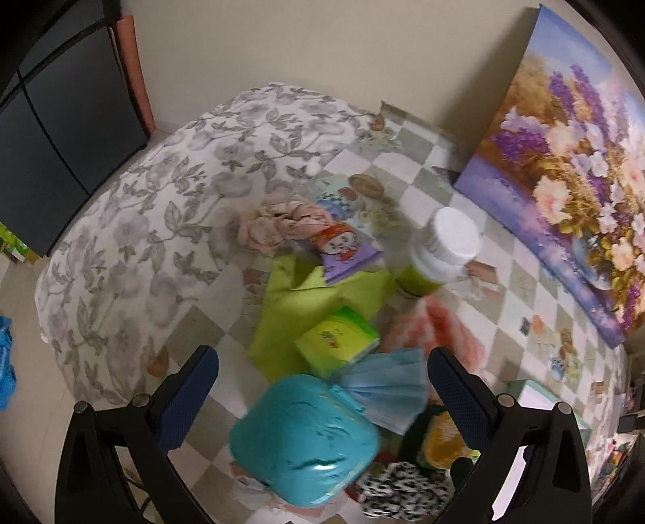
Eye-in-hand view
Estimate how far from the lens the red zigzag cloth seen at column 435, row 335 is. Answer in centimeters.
That's 19.6 centimeters.

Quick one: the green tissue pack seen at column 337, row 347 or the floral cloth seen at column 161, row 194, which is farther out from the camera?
The floral cloth, I'd say.

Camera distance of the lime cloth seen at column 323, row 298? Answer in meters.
Approximately 0.251 meters.

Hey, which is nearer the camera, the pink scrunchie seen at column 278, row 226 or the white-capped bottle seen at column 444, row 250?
Closer: the white-capped bottle

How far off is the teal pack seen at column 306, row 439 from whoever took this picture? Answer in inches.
I'd estimate 5.0 inches.

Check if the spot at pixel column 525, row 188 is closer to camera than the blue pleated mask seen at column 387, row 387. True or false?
False

